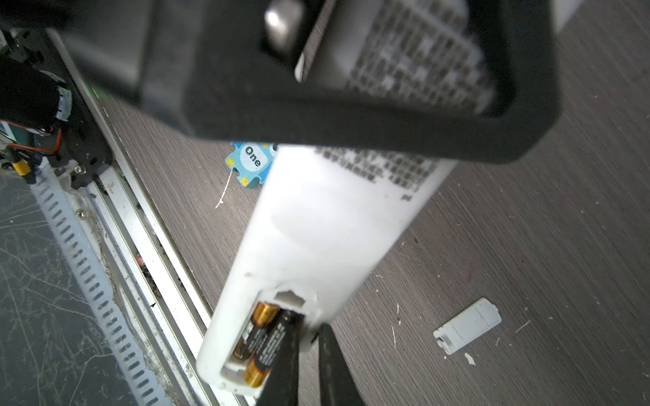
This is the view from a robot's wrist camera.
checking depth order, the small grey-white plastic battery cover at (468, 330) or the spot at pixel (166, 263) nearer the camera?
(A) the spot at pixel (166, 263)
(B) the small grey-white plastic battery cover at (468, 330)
B
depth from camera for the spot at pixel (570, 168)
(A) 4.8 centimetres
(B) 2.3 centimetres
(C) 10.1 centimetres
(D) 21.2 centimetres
D
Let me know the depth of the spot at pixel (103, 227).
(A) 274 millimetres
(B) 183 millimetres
A
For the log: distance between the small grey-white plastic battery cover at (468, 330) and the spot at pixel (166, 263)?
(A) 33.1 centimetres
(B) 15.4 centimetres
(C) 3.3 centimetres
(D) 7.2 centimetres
A
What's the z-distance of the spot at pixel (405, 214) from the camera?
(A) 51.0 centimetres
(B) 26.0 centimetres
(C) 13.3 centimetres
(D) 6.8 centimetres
D
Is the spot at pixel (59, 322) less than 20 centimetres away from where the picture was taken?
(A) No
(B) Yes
A
